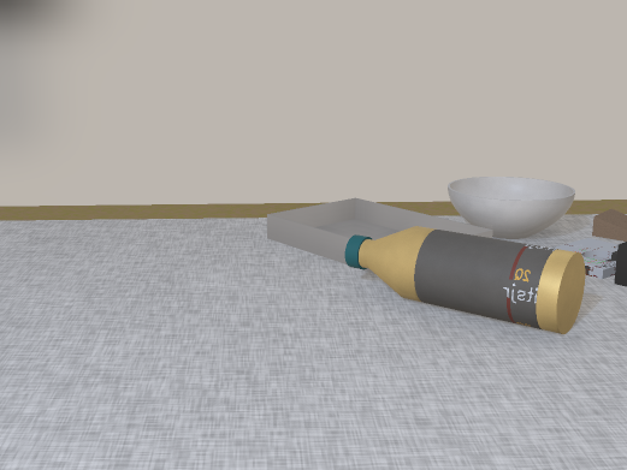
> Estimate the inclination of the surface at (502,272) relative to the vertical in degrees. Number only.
29
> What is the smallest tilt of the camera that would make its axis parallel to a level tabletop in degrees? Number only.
15
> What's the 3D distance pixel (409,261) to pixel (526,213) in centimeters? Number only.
24
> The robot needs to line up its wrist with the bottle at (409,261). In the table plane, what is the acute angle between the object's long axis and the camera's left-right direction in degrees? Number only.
35
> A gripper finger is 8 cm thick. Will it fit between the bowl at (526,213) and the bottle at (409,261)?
yes
